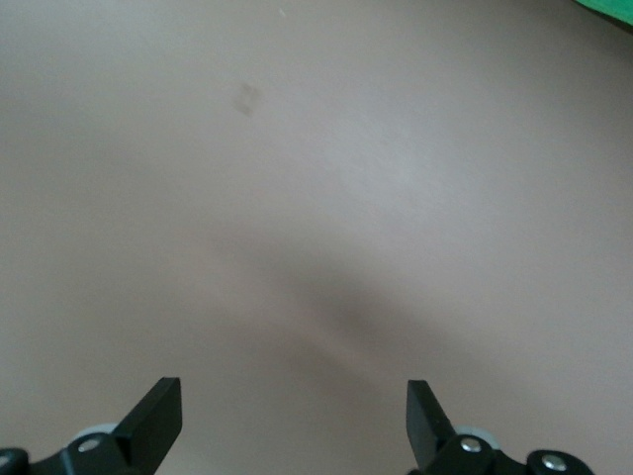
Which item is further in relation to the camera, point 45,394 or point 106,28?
point 45,394

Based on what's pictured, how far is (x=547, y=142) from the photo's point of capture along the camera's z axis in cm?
36.0

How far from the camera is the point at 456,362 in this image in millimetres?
387

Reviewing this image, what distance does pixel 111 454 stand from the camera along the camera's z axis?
3.92 inches

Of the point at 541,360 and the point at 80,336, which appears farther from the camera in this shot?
the point at 80,336

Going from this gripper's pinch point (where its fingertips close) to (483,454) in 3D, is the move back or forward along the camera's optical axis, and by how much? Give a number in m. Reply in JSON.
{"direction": "back", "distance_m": 0.064}

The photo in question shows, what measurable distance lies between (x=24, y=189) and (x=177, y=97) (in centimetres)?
21.7

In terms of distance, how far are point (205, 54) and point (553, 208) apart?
38.3 centimetres

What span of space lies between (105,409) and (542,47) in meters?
0.605

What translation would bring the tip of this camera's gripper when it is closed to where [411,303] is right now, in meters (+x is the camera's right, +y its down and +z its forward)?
(0.104, 0.000, 0.225)

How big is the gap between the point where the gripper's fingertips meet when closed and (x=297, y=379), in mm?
263

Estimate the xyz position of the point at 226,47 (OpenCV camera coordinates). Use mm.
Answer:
(-98, -203, 398)

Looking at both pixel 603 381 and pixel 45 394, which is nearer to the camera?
pixel 603 381

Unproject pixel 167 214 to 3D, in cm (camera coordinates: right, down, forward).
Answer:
(-16.7, -3.0, 42.0)

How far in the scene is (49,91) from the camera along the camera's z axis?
430 mm

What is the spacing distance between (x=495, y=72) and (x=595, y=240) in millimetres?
186

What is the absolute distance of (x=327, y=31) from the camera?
0.382 m

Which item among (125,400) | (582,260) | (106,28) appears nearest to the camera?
(582,260)

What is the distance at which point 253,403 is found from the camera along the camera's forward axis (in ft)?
1.382

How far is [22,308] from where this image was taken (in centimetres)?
45.5

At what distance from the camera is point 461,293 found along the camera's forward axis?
0.381 m

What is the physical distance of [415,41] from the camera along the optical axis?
0.370 metres

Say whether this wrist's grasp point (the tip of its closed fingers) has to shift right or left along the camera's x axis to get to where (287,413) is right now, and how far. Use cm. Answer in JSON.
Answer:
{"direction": "left", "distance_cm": 2.5}

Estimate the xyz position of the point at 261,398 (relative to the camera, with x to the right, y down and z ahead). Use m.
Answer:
(-0.064, 0.172, 0.419)

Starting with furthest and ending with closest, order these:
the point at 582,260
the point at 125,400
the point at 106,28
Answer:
1. the point at 125,400
2. the point at 106,28
3. the point at 582,260

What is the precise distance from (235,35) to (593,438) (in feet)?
1.774

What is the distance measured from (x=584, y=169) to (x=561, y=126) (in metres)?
0.046
